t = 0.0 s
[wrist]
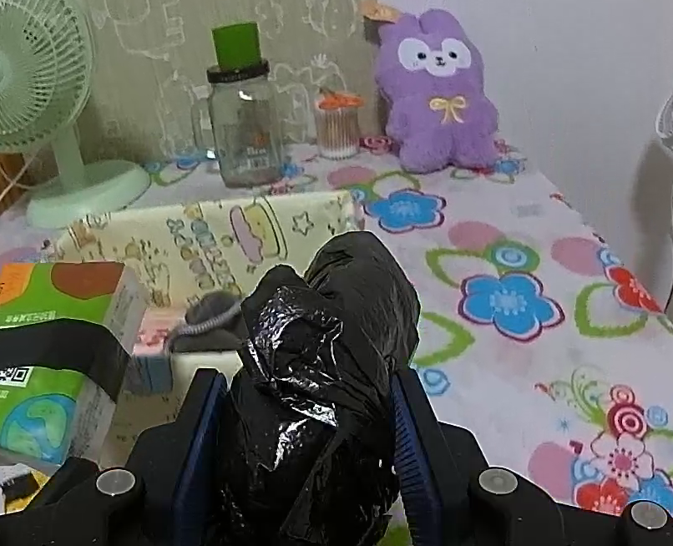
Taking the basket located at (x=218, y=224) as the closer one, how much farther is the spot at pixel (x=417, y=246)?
0.122 m
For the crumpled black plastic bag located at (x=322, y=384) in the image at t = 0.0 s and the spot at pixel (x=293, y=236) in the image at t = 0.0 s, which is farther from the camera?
the spot at pixel (x=293, y=236) in the image at t = 0.0 s
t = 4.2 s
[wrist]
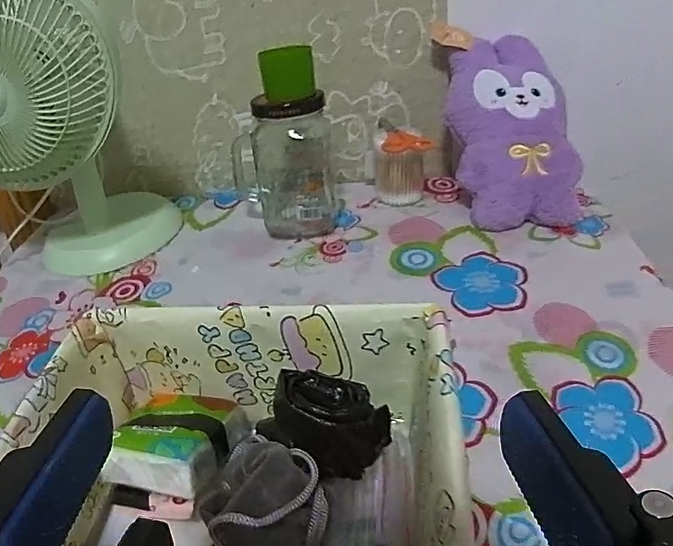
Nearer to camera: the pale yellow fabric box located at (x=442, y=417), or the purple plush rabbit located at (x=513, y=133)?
the pale yellow fabric box
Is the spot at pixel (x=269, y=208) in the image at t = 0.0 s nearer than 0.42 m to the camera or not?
yes
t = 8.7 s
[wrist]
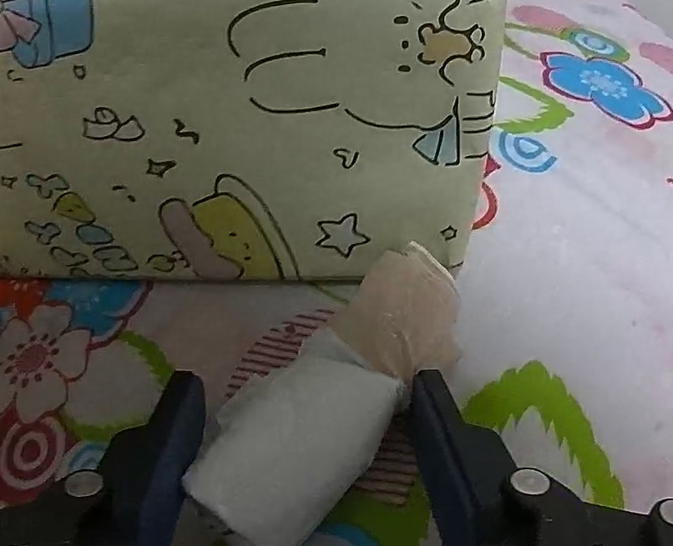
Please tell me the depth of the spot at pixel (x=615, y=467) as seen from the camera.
0.113 m
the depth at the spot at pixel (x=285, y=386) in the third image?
0.109 m
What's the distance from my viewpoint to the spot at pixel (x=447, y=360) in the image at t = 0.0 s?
0.331 m
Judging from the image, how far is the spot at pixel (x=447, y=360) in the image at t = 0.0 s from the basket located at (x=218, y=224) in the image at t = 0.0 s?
0.176 m
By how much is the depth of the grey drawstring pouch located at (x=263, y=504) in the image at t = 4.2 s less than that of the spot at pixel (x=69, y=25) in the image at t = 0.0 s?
0.218 m
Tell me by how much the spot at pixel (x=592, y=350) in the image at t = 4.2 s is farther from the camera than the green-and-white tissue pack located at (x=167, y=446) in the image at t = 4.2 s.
0.121 m
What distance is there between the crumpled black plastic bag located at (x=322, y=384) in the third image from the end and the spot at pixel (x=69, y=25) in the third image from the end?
0.492 m
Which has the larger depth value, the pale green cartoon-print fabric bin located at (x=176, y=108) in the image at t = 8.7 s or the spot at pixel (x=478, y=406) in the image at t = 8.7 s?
the spot at pixel (x=478, y=406) in the image at t = 8.7 s
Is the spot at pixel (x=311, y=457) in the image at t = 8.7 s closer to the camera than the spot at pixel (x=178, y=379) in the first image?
yes
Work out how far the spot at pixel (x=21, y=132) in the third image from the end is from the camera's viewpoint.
0.462 m
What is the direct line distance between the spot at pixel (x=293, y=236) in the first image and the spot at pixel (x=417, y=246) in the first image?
0.154 m
